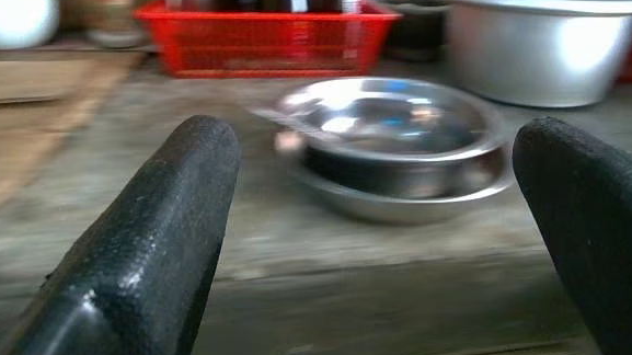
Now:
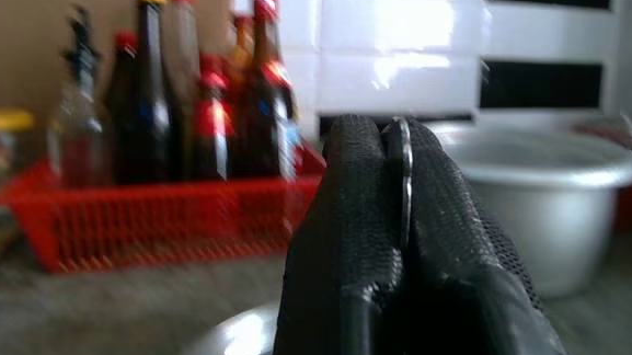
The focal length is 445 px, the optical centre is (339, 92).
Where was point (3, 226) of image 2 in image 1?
[132, 49]
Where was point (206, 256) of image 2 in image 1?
[289, 73]
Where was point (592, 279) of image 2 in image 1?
[601, 106]
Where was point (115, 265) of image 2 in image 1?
[222, 74]
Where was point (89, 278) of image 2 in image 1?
[204, 80]
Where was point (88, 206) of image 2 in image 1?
[202, 24]
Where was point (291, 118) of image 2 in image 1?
out of view
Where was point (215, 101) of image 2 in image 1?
out of view
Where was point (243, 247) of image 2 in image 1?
[316, 68]
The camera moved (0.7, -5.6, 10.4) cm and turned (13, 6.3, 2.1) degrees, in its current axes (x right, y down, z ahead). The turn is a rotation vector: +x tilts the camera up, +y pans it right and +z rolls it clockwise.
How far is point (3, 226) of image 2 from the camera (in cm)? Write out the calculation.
Match in image 1: (132, 49)
Lens distortion: small
Without the rotation = (132, 49) rotated by (-13, -6.3, -2.1) degrees = (68, 160)
Parallax in y = 160 − 226 = -66 px
Pixels from centre = 160 − 92 = 68 px
Depth = (focal length × move down − pixels from centre × move ahead) / parallax = (445 × (-5.6) − 68 × 10.4) / (-66) = (-2492 − 707.2) / (-66) = -3199.2 / (-66) = 48.5 cm
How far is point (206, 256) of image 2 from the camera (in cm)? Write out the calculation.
Match in image 1: (289, 73)
Lens distortion: small
Without the rotation = (289, 73) rotated by (-13, -6.3, -2.1) degrees = (238, 178)
Parallax in y = 178 − 256 = -78 px
Pixels from centre = 178 − 92 = 86 px
Depth = (focal length × move down − pixels from centre × move ahead) / parallax = (445 × (-5.6) − 86 × 10.4) / (-78) = (-2492 − 894.4) / (-78) = -3386.4 / (-78) = 43.4 cm
